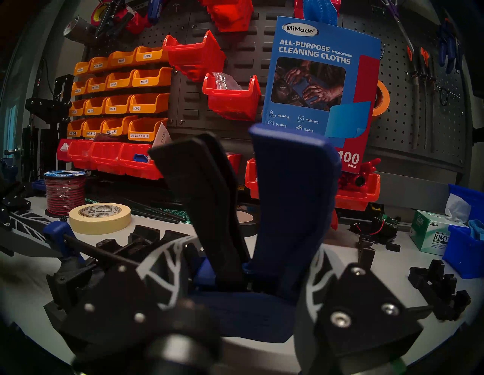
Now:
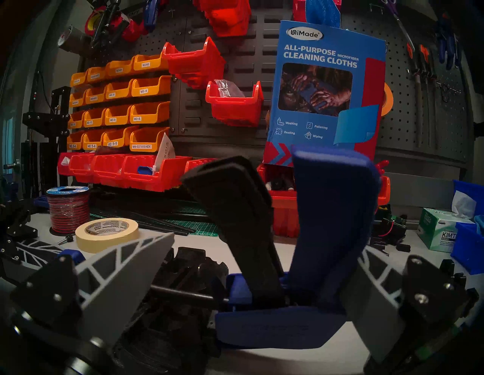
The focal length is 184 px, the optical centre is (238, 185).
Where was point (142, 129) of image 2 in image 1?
[141, 119]
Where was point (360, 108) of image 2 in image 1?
[352, 103]
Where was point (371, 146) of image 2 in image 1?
[362, 142]
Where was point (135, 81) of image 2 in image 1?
[136, 71]
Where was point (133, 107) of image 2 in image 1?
[133, 96]
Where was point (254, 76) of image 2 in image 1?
[253, 71]
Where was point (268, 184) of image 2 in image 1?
hidden
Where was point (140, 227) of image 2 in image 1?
[132, 213]
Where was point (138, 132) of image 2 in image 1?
[136, 121]
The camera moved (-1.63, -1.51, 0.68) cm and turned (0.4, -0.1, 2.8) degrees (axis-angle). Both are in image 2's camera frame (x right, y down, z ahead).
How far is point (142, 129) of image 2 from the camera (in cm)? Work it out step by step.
Match in image 1: (141, 119)
Lens distortion: too large to triangulate
Estimated depth ≈ 51.7 cm
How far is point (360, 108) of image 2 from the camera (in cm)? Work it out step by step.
Match in image 1: (352, 103)
Lens distortion: too large to triangulate
Estimated depth ≈ 26.3 cm
